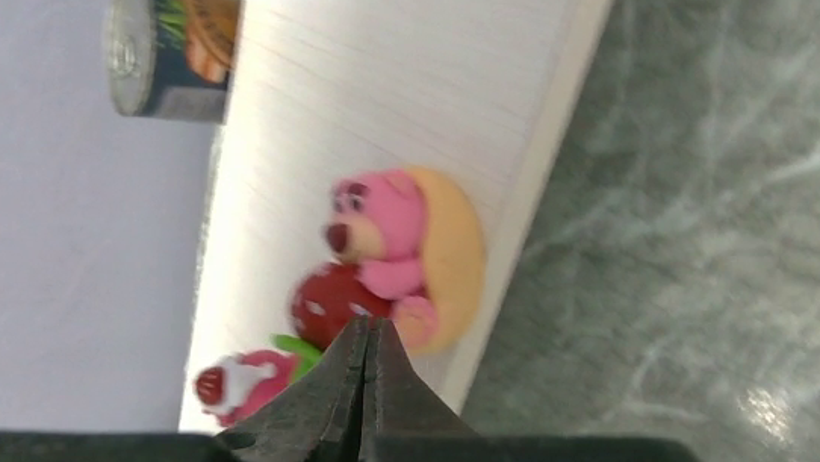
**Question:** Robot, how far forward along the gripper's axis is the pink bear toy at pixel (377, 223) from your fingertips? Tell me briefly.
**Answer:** Roughly 0.042 metres.

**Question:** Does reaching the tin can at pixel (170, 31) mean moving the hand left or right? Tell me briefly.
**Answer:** My answer: left.

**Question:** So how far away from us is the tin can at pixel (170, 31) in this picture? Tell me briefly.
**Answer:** 0.296 metres, roughly.

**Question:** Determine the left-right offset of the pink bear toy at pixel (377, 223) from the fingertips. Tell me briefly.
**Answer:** Best guess: 0.001 metres to the right.

